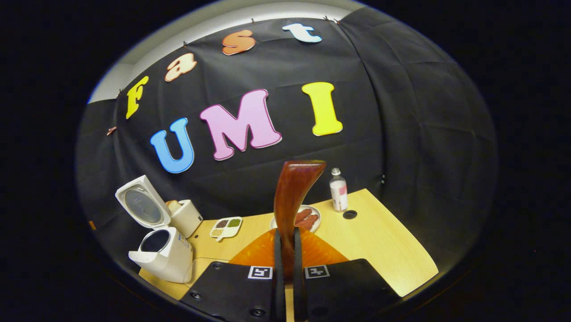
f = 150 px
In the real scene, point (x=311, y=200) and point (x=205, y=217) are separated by 27.5 in, point to point.
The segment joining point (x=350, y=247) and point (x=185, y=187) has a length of 35.5 in.
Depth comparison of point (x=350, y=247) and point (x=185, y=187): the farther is point (x=185, y=187).
